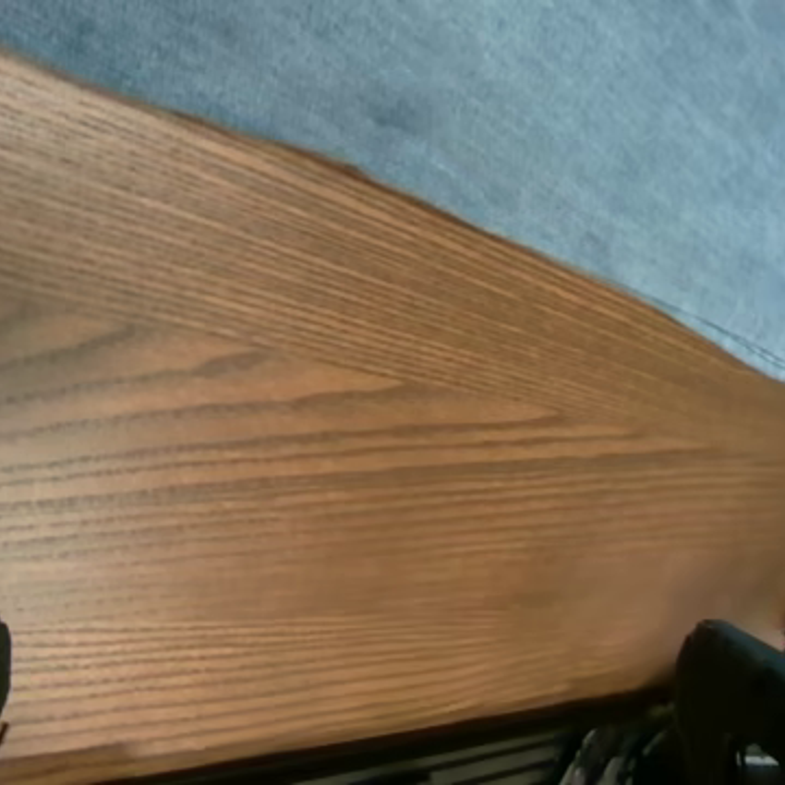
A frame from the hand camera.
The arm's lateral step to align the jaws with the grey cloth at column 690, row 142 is 158 mm right.
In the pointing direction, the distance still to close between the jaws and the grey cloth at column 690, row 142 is 271 mm.
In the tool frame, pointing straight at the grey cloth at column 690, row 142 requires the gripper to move up.
